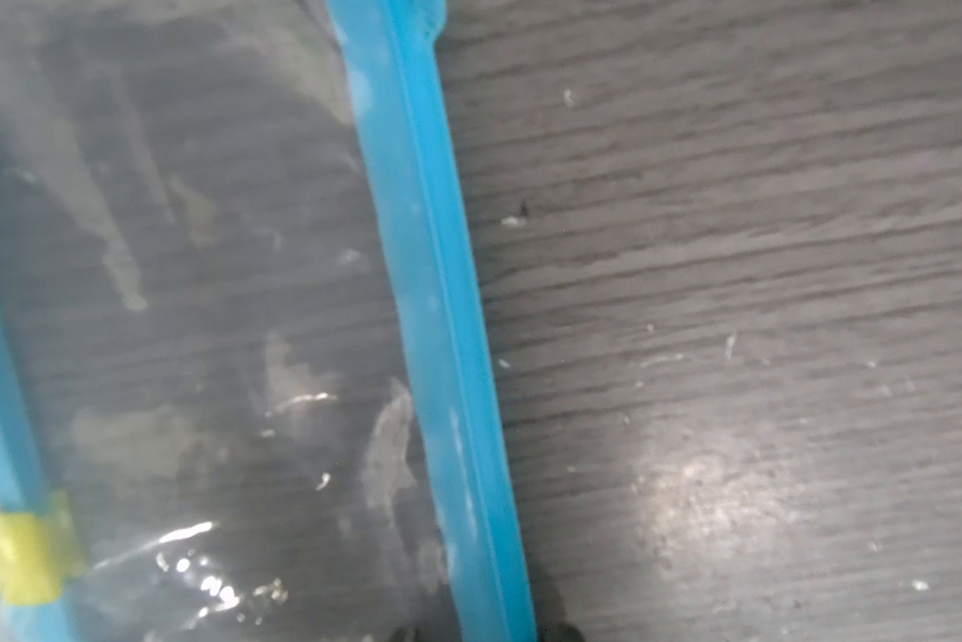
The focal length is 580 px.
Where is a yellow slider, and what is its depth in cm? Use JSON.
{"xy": [32, 549], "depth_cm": 8.4}
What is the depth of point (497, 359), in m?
0.08
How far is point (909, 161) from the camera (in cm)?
7.5
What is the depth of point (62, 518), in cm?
8.5
